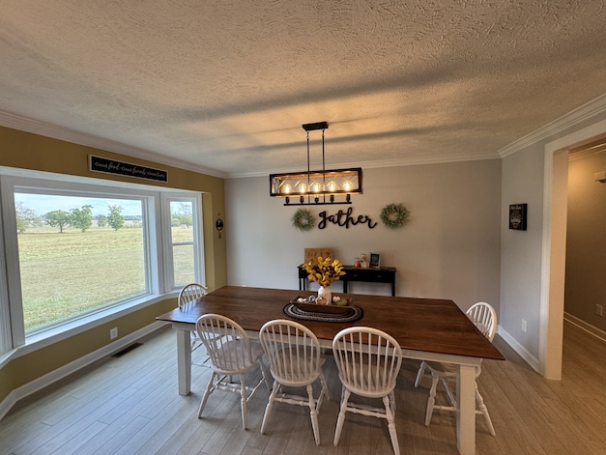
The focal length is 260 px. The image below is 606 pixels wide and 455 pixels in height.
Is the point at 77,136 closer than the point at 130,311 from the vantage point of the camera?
Yes

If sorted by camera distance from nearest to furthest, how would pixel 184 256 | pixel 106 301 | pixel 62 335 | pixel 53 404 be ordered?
pixel 53 404 → pixel 62 335 → pixel 106 301 → pixel 184 256

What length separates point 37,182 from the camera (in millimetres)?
2646

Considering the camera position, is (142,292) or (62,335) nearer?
(62,335)

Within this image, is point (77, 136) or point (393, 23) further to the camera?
point (77, 136)

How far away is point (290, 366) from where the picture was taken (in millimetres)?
1935

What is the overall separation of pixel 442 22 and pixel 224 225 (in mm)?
4389

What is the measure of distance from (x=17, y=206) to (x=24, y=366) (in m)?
1.53

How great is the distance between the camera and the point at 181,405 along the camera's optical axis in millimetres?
2270

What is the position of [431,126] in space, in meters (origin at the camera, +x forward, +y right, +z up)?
(2.42, 1.21, 0.95)

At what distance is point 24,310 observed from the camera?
2.60m

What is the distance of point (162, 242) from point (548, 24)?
4507 mm

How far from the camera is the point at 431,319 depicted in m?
2.18

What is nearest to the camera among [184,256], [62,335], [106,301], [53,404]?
[53,404]

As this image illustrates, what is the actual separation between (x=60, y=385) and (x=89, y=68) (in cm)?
293

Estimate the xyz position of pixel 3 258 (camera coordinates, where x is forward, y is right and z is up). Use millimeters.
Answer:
(2377, -2738, -282)

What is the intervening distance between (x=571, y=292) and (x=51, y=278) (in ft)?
22.3

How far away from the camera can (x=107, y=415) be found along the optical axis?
215 cm

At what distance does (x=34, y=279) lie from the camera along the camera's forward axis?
2.71 meters

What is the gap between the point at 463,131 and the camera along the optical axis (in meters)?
2.62

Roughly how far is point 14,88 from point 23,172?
1063mm

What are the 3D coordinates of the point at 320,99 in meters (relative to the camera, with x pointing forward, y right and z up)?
(1.83, 0.12, 0.90)

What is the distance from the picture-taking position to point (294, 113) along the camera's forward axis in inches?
81.4
